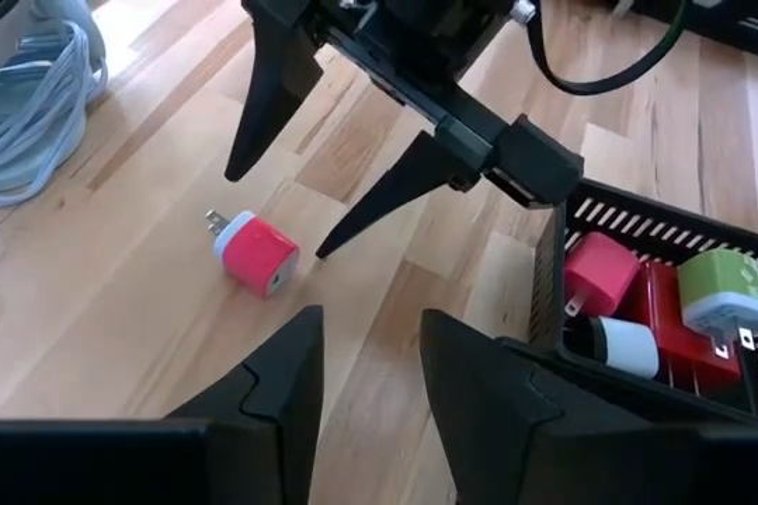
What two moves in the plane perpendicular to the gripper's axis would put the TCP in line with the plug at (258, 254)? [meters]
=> left 0.048 / down 0.024
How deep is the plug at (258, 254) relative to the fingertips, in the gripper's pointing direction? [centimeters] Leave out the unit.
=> 12.3
